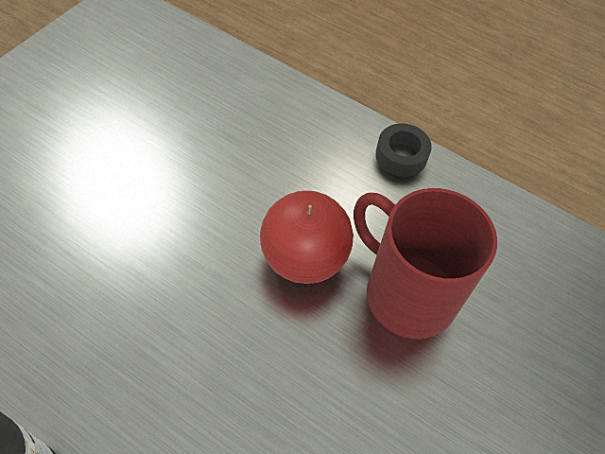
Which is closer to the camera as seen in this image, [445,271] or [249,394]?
[249,394]

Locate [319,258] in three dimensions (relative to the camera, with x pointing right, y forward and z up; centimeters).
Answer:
(1.4, 47.1, -2.5)

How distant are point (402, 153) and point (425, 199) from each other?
15.4 cm

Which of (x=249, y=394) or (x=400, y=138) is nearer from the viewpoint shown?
(x=249, y=394)

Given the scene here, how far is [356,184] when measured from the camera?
1.908ft

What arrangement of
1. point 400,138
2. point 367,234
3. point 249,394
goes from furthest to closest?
point 400,138 > point 367,234 > point 249,394

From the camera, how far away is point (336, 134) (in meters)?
0.61

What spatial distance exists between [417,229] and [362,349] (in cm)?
10.9

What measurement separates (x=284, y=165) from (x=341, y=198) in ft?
0.22

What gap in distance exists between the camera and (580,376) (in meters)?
0.49

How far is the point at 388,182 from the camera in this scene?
0.59m

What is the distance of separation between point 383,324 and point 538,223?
189 mm

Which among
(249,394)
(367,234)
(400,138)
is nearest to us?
(249,394)

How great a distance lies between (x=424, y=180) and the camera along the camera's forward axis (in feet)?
1.93

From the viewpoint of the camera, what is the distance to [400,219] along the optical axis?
0.47 meters

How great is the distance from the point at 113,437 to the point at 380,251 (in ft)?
0.80

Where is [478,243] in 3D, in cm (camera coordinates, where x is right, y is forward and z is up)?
(13.5, 46.1, -1.3)

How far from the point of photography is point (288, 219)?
0.47 metres

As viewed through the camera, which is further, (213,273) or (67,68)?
(67,68)

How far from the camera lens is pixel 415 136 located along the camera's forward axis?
595 millimetres

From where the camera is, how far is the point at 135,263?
524 millimetres

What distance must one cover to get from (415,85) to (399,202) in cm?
153.7

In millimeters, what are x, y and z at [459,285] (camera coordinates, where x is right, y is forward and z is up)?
(109, 418, -40)
